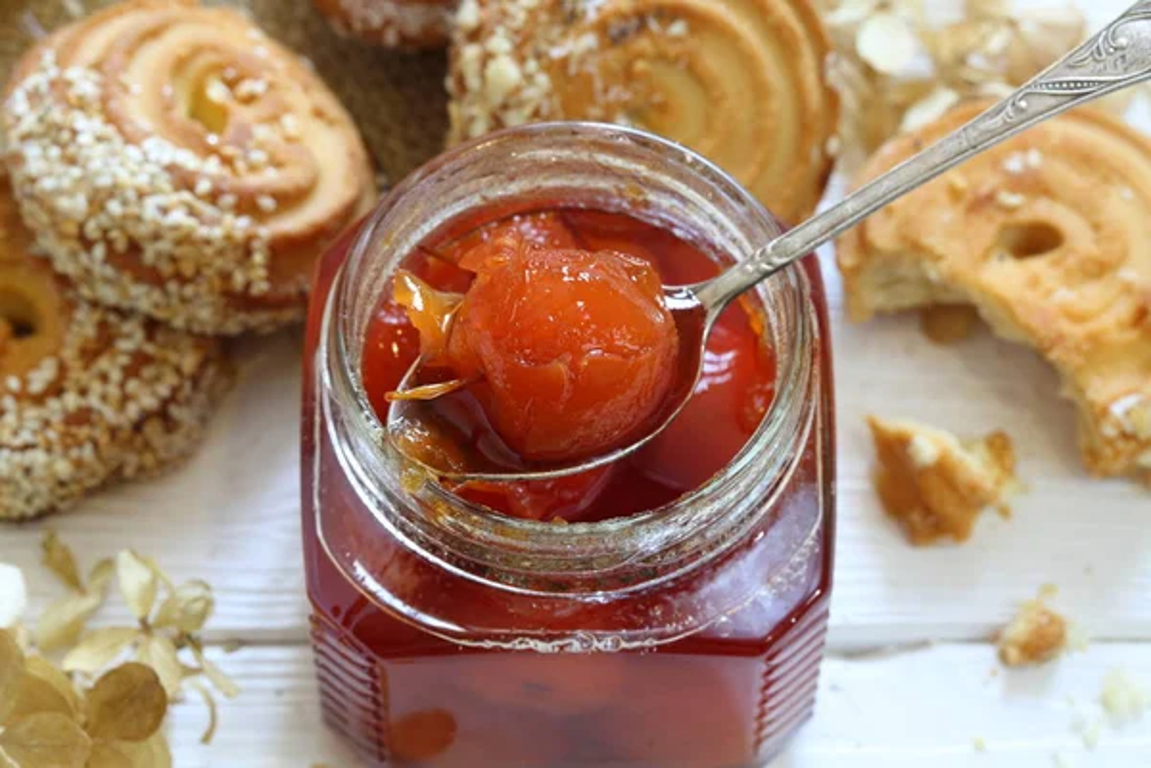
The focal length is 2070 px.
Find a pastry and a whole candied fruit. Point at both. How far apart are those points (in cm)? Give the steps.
Pastry: at (939, 479), depth ~ 35.1 cm
Whole candied fruit: at (563, 346), depth ~ 26.5 cm
Difference across the image ~ 6.7 cm
Depth difference = 35.1 - 26.5 = 8.6 cm
Total distance = sqrt(difference across the image**2 + depth difference**2) = sqrt(6.7**2 + 8.6**2) = 10.9 cm
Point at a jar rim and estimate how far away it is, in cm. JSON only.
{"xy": [574, 536], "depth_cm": 26.5}
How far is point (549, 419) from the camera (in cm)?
26.7
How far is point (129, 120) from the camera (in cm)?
33.9
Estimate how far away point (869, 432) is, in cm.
36.4
